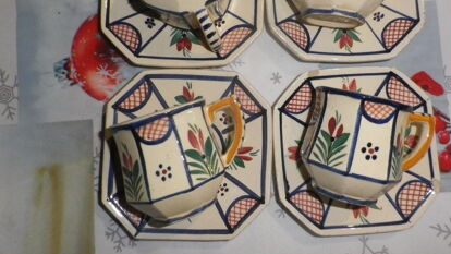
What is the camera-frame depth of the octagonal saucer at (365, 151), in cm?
33.2
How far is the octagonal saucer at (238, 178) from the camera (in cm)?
32.4
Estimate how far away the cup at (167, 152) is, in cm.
28.9
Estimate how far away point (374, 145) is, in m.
0.259
